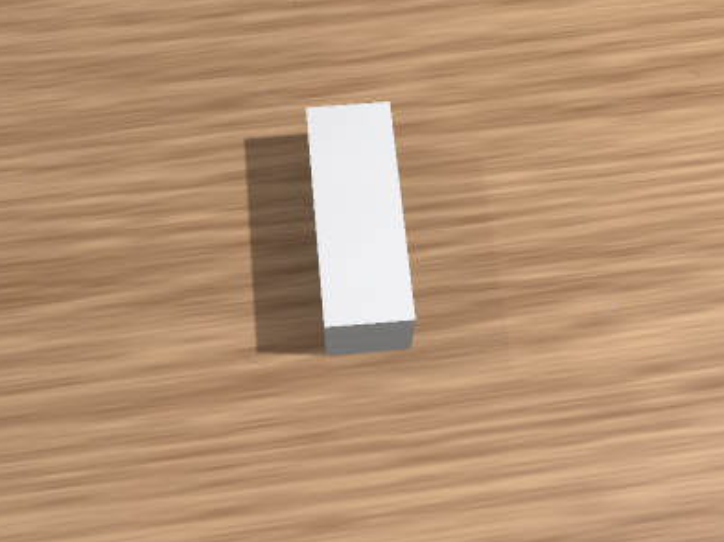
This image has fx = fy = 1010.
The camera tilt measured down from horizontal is 65°.
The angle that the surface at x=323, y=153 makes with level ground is 0°.
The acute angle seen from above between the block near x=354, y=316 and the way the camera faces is 7°.
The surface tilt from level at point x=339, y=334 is 89°.
